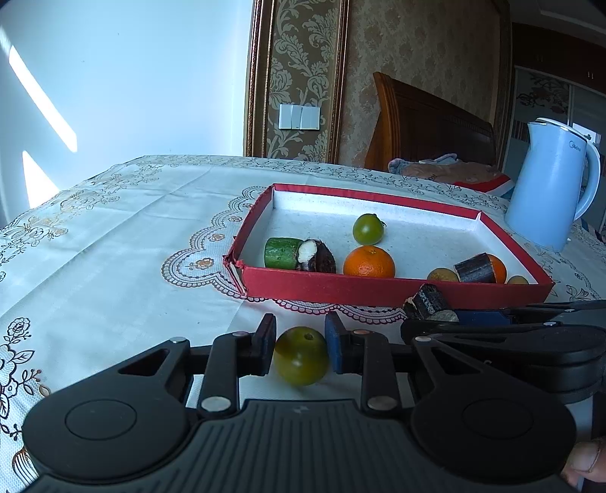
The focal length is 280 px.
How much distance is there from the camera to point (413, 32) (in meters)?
1.12

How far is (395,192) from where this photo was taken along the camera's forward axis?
50.3 cm

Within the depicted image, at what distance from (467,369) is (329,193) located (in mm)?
318

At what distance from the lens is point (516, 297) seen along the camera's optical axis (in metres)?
0.21

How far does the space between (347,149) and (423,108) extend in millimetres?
558

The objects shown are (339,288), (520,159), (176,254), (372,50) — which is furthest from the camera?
(520,159)

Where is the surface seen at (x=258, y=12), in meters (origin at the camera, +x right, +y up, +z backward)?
(-0.135, 0.771, -0.661)

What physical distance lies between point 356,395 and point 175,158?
693 millimetres

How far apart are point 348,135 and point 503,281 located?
1.10 m

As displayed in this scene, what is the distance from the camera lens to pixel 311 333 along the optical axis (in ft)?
0.47

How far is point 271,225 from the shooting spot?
0.33 metres

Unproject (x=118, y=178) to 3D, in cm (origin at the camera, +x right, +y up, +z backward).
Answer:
(-38.2, 15.6, -49.3)

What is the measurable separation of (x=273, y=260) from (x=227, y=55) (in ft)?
2.75

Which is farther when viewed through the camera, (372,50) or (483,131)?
(483,131)

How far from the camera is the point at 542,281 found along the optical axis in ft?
0.74

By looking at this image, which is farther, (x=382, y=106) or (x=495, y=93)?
(x=495, y=93)

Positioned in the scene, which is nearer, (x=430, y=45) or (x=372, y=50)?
(x=372, y=50)

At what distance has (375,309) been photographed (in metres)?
0.22

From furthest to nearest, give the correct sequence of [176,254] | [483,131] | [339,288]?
[483,131] → [176,254] → [339,288]

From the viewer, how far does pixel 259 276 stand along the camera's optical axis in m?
0.20

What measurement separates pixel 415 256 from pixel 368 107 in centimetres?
113.3

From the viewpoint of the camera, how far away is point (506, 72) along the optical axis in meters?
1.93

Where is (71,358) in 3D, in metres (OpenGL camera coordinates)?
(-0.158, -0.073, -0.137)
